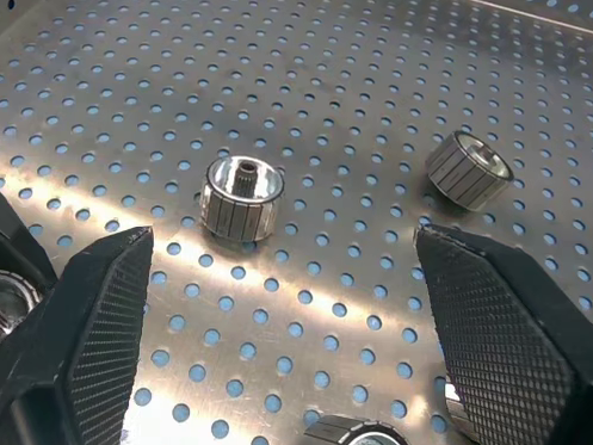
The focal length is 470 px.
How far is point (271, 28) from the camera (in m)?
0.332
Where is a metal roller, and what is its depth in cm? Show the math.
Pixel: (468, 171)
Opposite edges: (440, 144), (493, 197)
Size in the image = sqrt((493 - 440)^2 + (197 - 144)^2) = 75 px
Real size: about 3.7 cm
Distance from the camera = focal length * real size / size in the image = 470 * 3.7 / 75 = 23.2 cm
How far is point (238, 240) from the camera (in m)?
0.217
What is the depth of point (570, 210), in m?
0.262
